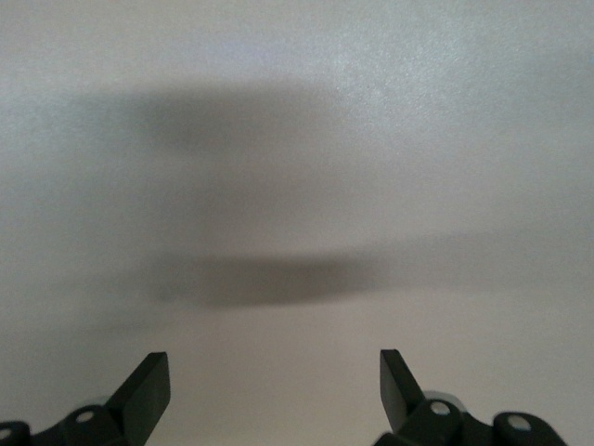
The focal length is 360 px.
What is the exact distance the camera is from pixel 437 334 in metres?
0.238

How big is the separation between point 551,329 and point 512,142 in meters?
0.131

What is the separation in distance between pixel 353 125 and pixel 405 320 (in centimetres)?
12.9

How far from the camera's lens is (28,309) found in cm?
23.4

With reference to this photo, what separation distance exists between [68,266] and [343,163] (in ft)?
0.599

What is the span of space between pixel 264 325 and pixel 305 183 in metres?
0.099

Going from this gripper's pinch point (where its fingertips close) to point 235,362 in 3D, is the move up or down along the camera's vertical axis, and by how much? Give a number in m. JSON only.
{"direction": "down", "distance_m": 0.035}

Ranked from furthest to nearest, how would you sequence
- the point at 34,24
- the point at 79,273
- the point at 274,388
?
1. the point at 274,388
2. the point at 79,273
3. the point at 34,24

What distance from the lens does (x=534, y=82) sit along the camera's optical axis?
18.9cm

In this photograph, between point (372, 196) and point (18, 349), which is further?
point (18, 349)

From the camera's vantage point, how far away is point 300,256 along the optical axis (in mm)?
221

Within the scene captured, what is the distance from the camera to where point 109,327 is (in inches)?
9.38

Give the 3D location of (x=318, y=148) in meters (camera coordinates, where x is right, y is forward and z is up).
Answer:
(0.011, 0.201, 0.043)

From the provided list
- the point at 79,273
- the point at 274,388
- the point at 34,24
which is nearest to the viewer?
the point at 34,24

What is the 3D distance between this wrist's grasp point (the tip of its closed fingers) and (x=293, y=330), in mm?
75

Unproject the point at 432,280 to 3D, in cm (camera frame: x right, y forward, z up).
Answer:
(8.3, 22.5, -3.5)

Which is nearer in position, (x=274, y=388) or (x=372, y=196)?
(x=372, y=196)

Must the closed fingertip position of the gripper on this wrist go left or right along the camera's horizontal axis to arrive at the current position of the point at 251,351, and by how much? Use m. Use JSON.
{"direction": "left", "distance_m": 0.021}

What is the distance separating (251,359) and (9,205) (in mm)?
177

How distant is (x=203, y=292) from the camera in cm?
23.0

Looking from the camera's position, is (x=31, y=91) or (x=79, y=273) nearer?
(x=31, y=91)

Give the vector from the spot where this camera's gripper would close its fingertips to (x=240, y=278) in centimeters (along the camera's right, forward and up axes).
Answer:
(-2.6, 6.3, 2.6)

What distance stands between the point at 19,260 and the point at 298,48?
0.696 feet

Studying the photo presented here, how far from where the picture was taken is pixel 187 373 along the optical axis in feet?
0.819

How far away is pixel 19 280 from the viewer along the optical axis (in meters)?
0.227

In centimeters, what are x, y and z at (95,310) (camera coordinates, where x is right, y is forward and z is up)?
(-13.4, 23.4, -5.7)

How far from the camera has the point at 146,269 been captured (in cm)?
22.5
